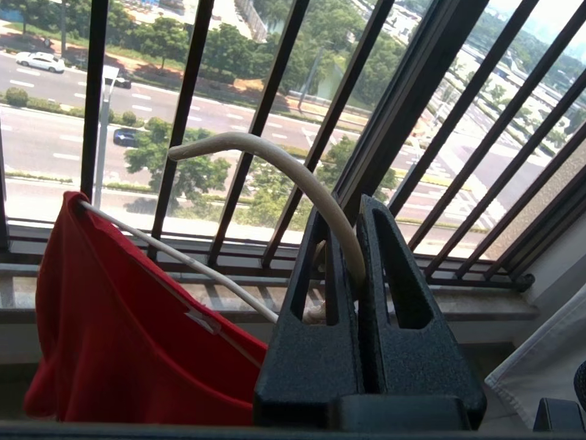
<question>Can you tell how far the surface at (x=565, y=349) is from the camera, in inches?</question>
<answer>33.4 inches</answer>
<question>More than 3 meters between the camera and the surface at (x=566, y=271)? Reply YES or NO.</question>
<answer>NO</answer>
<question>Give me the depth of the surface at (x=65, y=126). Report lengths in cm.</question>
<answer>69.9 centimeters</answer>
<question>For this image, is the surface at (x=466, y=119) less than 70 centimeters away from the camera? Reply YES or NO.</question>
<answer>NO</answer>
